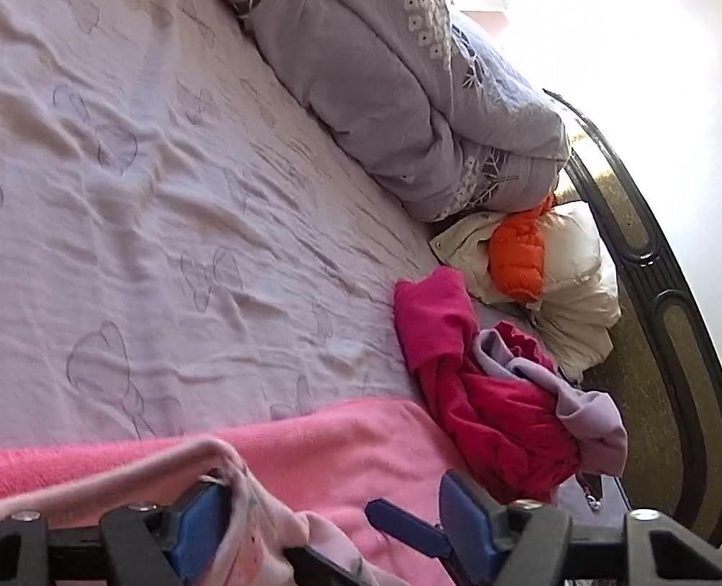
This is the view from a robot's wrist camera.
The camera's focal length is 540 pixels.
[INFO] camera range to the spot at pixel (562, 447): 52.0 cm
[INFO] camera proximity the spot at pixel (321, 3) vs the spot at pixel (322, 324): the spot at pixel (322, 324)
[INFO] depth of the spot at pixel (612, 163): 132.0 cm
[INFO] farther from lens, the spot at pixel (154, 418) or the spot at pixel (585, 118): the spot at pixel (585, 118)
[INFO] direct distance the spot at pixel (562, 447)–the spot at pixel (321, 3): 54.9 cm
[INFO] the spot at pixel (363, 402) observed depth: 39.4 cm
[INFO] the spot at pixel (585, 118) to the spot at pixel (322, 324) dist: 130.4 cm
[INFO] distance the spot at pixel (363, 402) to the spot at pixel (612, 163): 123.1 cm
